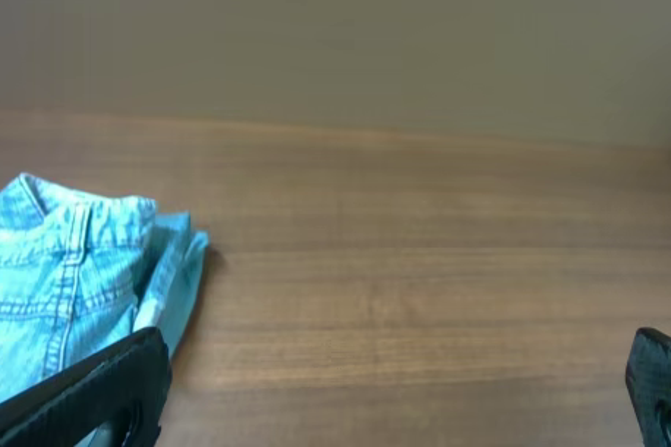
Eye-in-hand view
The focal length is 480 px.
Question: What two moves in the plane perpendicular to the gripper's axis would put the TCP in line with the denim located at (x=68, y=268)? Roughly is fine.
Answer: left 22 cm / down 11 cm

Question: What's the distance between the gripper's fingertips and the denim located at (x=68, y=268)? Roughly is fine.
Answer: 31 cm

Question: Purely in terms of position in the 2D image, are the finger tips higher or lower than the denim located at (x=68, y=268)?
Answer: lower

